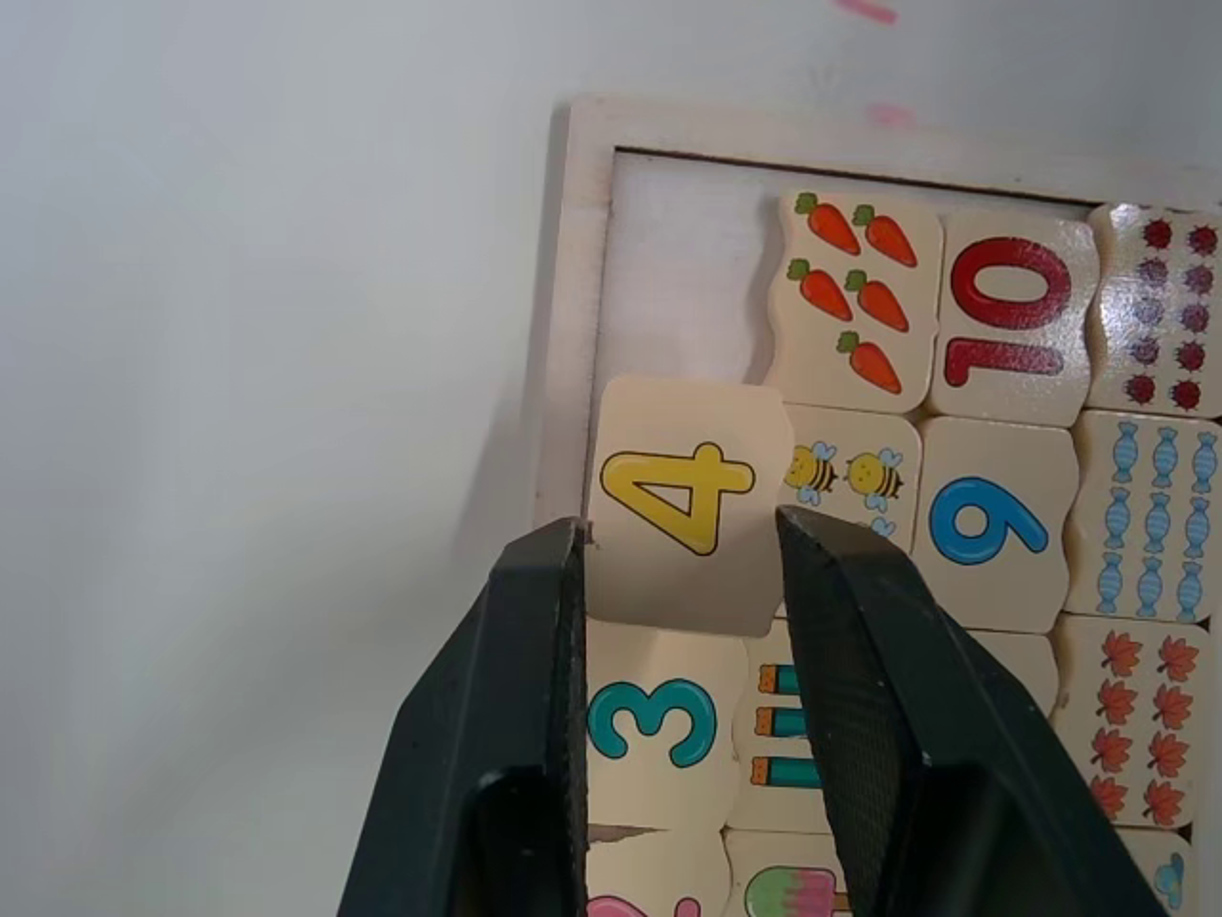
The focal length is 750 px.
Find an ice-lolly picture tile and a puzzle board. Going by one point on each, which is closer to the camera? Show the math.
Ice-lolly picture tile: pixel (694, 457), depth: about 10.2 cm
Puzzle board: pixel (663, 285), depth: about 12.7 cm
Compare the depths: 10.2 < 12.7
Closer: ice-lolly picture tile
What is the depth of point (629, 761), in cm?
12.6
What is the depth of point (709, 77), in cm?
12.8
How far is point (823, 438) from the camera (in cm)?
12.6
